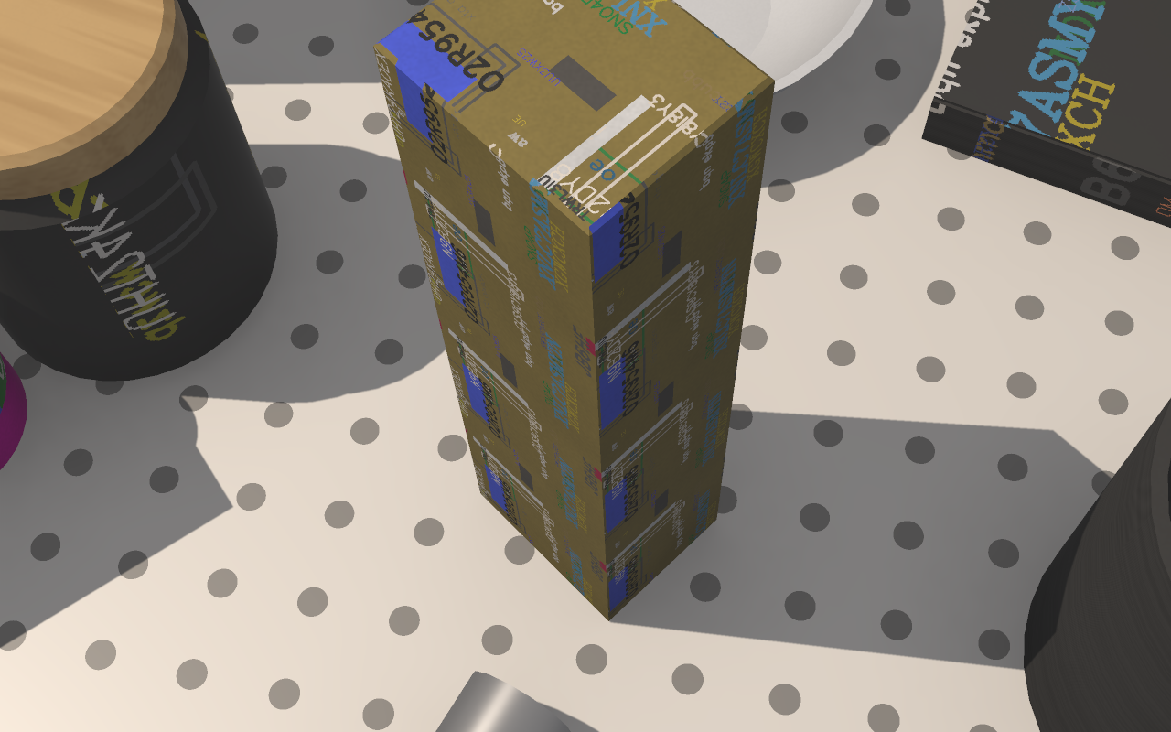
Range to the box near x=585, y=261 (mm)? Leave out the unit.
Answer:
221
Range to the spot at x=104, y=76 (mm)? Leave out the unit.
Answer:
327
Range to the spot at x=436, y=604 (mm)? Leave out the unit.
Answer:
378
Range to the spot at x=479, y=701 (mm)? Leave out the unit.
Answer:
342
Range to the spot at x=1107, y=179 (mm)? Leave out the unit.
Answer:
414
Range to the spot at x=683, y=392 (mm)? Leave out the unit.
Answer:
294
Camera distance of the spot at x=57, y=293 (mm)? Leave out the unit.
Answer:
359
